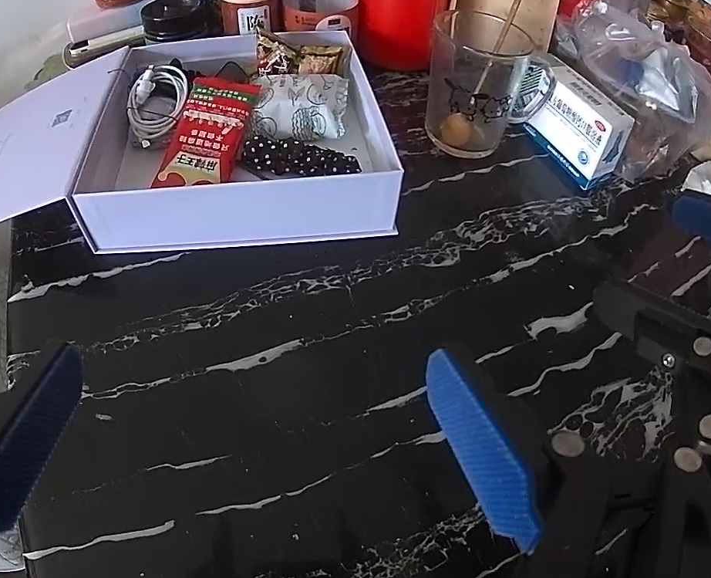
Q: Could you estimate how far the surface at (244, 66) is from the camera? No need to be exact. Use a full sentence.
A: Along the camera's viewing axis, the surface at (244, 66) is 0.43 meters out.
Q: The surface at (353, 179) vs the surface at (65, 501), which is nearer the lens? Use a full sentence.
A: Out of the surface at (353, 179) and the surface at (65, 501), closest to the camera is the surface at (65, 501).
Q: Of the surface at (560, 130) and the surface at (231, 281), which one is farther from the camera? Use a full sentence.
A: From the camera's viewpoint, the farther of the surface at (231, 281) and the surface at (560, 130) is the surface at (560, 130).
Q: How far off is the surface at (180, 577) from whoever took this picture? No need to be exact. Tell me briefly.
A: The scene depth at the surface at (180, 577) is 0.20 meters.
